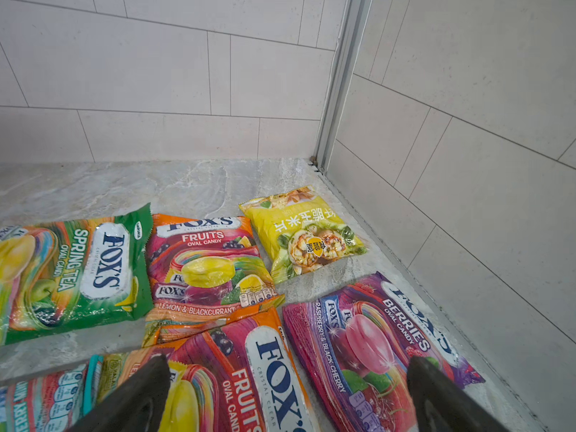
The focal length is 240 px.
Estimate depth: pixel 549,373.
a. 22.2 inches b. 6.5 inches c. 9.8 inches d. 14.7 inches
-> c
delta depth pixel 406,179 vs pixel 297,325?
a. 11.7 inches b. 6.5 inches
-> b
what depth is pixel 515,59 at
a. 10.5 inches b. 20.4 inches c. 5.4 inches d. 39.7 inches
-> a
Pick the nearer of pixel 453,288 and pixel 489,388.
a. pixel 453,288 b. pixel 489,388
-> b
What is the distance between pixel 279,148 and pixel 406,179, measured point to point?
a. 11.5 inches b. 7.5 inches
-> a
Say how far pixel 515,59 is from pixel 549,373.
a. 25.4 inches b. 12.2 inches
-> b
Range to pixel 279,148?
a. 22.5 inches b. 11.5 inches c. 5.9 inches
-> a
